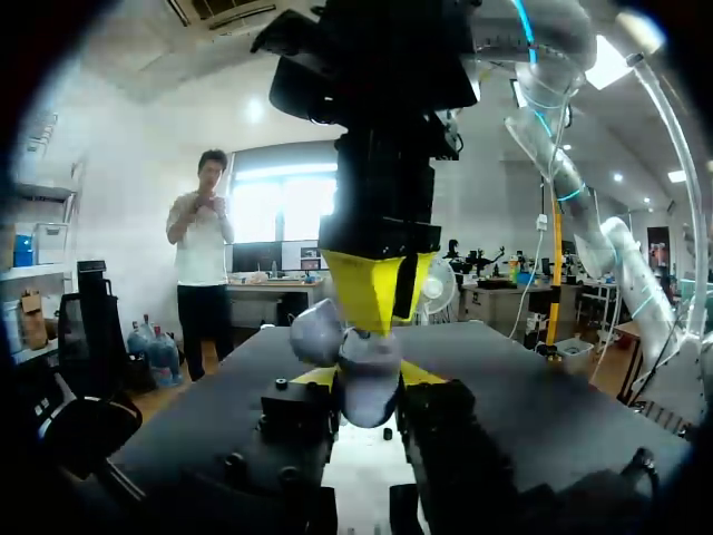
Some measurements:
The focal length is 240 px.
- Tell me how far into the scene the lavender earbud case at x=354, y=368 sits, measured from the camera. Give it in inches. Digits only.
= 3.5
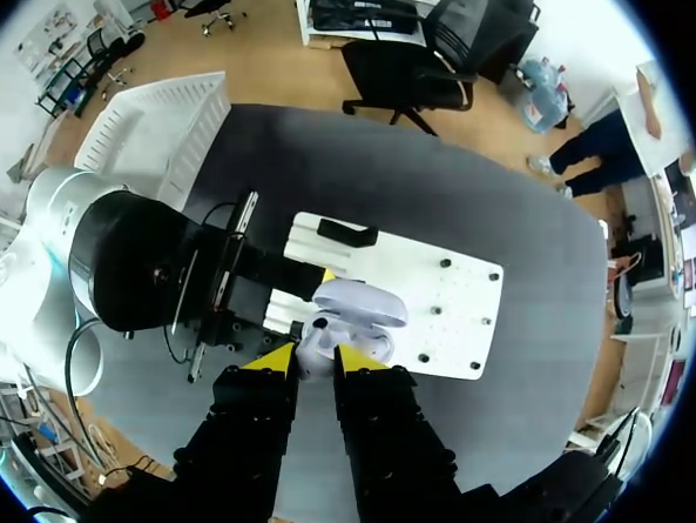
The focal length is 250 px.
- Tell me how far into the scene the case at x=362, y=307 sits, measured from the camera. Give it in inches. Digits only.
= 4.5
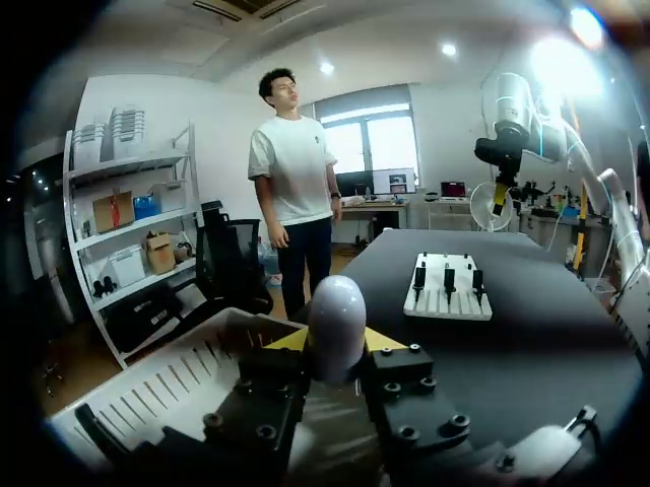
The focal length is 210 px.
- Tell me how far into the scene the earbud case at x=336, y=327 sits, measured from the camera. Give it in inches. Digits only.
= 3.2
